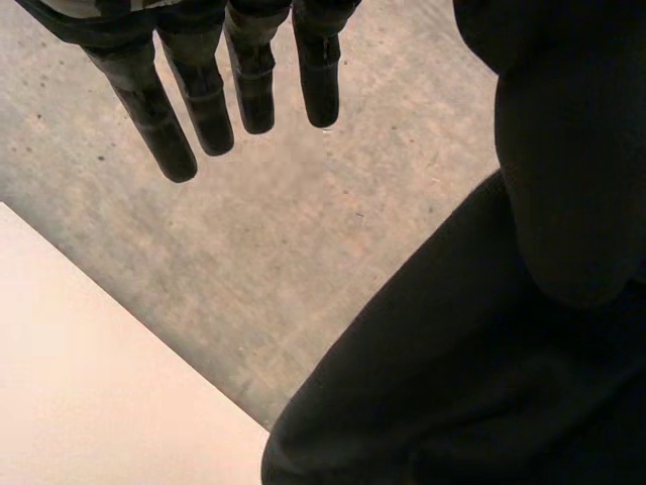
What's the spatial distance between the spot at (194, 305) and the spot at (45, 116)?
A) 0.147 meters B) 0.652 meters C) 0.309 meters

C) 0.309 meters

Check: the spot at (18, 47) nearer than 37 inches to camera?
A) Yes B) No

A) Yes

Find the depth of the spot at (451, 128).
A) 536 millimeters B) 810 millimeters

A) 536 millimeters

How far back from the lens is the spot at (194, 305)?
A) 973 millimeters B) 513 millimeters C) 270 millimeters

B) 513 millimeters

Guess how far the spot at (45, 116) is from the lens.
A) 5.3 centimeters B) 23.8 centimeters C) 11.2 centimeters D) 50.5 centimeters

D) 50.5 centimeters

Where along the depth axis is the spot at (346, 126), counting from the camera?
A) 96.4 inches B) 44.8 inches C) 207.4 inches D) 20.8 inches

D) 20.8 inches

